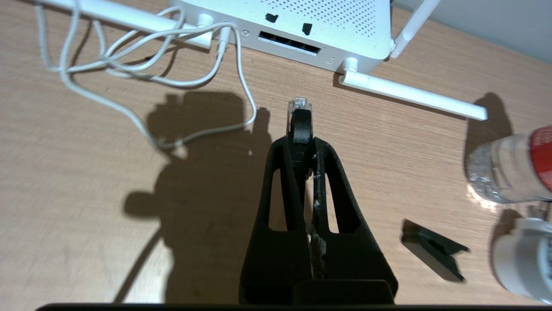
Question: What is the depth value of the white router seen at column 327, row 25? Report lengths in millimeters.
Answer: Around 261 mm

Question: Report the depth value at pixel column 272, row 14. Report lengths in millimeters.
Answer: Around 246 mm

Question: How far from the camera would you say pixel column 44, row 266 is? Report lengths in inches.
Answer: Around 7.2 in

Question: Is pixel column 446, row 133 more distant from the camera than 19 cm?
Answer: Yes

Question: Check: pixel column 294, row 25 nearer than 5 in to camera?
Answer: No

